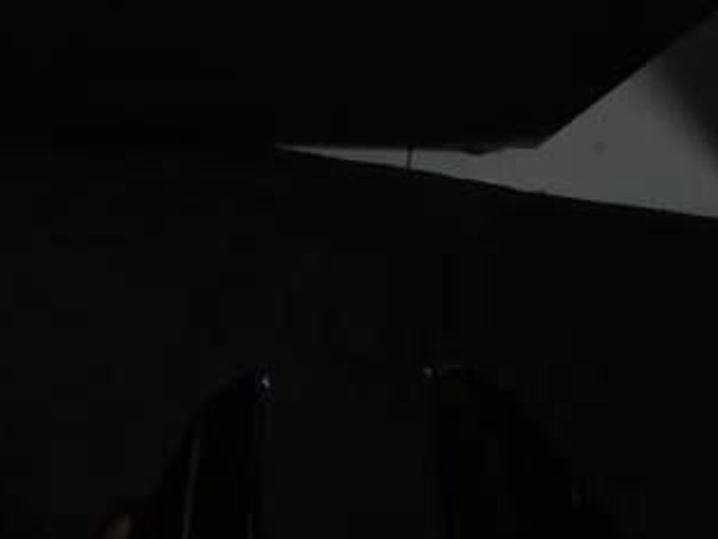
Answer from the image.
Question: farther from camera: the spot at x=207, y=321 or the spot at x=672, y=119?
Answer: The spot at x=672, y=119.

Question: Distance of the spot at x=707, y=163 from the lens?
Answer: 728 mm.

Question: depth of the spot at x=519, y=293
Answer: 666 mm.

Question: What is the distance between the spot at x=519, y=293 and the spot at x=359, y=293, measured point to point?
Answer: 113 mm.

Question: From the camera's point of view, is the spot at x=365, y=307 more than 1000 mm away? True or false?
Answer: False.

